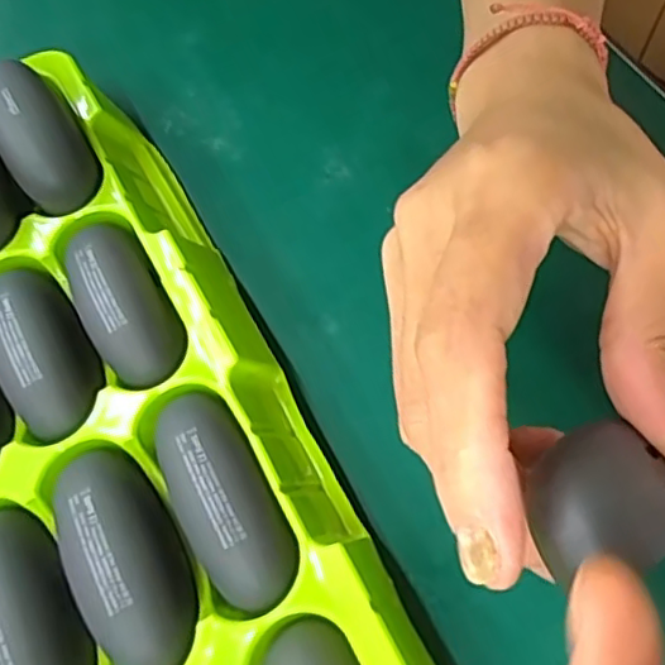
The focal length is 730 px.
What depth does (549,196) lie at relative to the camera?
14.6 centimetres

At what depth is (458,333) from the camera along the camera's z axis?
13.2 centimetres

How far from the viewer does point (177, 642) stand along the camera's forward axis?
0.207 meters

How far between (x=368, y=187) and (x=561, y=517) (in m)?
0.178

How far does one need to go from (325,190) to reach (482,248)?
15.7cm

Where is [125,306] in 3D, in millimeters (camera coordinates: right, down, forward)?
(-62, -10, 239)

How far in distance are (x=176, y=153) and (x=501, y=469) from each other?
0.221m

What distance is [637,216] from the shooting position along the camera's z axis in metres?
0.166

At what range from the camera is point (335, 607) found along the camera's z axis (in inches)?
7.94

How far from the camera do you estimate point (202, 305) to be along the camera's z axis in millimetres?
240

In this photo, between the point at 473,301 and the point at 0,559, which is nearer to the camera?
the point at 473,301

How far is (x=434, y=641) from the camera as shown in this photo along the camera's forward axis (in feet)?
0.722

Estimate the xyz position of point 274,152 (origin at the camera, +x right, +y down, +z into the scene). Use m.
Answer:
(-0.021, -0.076, 0.303)

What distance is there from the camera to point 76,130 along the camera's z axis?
0.273 meters

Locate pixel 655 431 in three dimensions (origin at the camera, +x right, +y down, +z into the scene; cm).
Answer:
(7.2, 2.1, 15.5)

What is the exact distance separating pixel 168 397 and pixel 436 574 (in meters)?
0.097

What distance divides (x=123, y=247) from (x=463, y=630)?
0.546ft

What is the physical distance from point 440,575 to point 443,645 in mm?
19

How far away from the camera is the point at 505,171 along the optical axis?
0.147 m
